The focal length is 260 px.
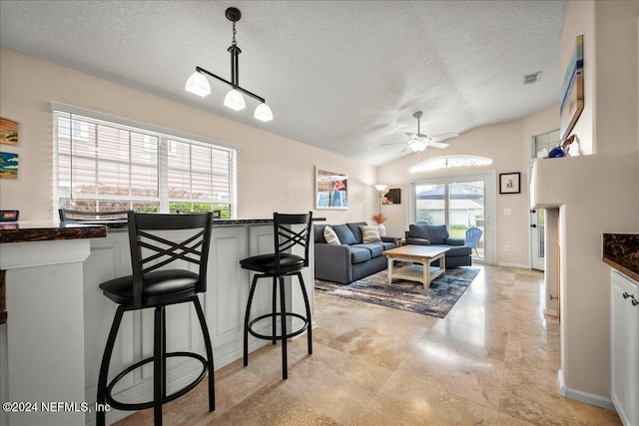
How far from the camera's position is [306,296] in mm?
1904

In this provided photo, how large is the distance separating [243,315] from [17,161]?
2.28 m

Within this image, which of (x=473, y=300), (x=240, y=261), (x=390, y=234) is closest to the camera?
(x=240, y=261)

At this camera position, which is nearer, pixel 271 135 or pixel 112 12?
pixel 112 12

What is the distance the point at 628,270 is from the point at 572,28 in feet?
7.44

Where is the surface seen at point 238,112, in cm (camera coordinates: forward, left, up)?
(365, 114, 141)

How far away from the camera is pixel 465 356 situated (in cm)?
196

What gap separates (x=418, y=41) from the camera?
2.79 meters

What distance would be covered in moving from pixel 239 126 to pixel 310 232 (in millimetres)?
2556

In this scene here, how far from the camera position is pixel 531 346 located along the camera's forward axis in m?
2.12

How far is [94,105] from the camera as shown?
2.56 meters

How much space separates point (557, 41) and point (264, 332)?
4302mm

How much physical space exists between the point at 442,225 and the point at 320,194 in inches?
106

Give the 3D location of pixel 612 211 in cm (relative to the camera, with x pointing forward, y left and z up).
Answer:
(144, -161, 1)

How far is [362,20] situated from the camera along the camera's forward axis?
7.97 feet

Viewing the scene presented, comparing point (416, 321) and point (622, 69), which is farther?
point (416, 321)

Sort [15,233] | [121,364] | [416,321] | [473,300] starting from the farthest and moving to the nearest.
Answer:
[473,300] > [416,321] > [121,364] > [15,233]

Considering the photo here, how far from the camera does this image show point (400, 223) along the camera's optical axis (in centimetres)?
691

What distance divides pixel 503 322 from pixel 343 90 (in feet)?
10.7

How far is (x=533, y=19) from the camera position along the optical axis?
8.49ft

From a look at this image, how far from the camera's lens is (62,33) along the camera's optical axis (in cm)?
211

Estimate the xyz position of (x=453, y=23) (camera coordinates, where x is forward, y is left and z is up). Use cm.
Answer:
(257, -132, 186)

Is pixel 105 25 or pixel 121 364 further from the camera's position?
pixel 105 25
